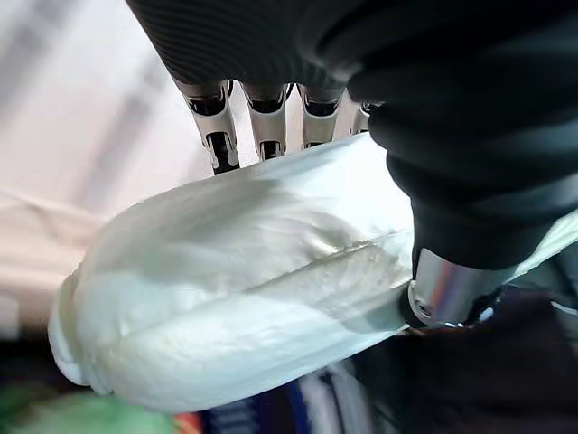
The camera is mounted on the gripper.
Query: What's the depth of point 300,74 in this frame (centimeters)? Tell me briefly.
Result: Measured from the camera, point 300,74 is 7.1 centimeters away.
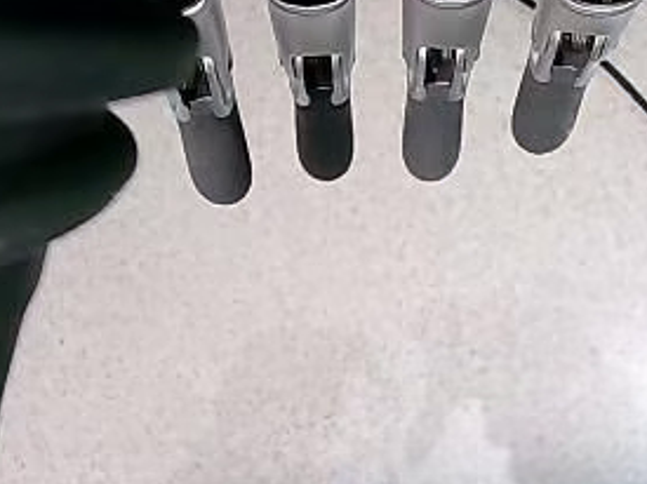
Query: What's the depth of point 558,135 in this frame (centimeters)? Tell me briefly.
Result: Measured from the camera, point 558,135 is 18.3 centimeters away.
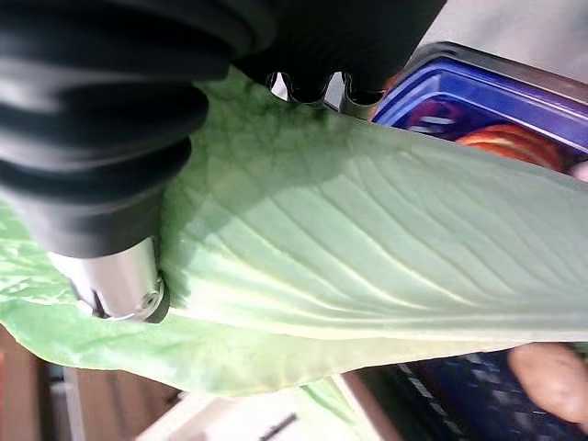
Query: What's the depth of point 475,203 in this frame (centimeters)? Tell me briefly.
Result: Measured from the camera, point 475,203 is 9.4 centimeters away.
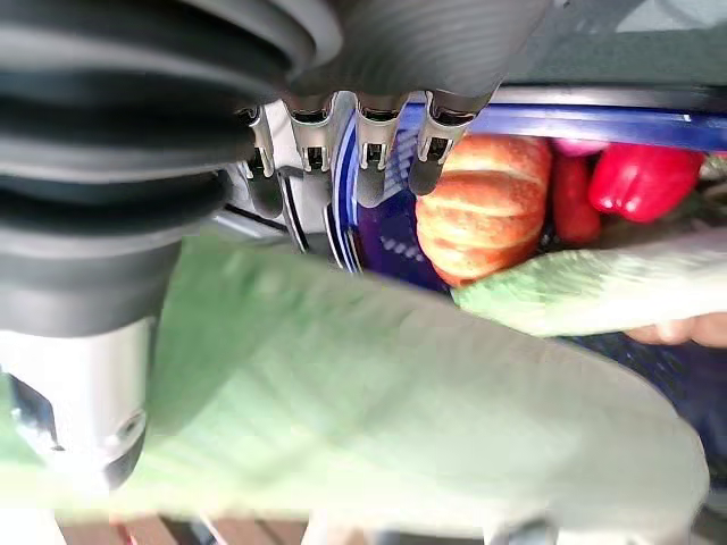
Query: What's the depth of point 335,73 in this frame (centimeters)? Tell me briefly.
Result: Measured from the camera, point 335,73 is 7.8 centimeters away.
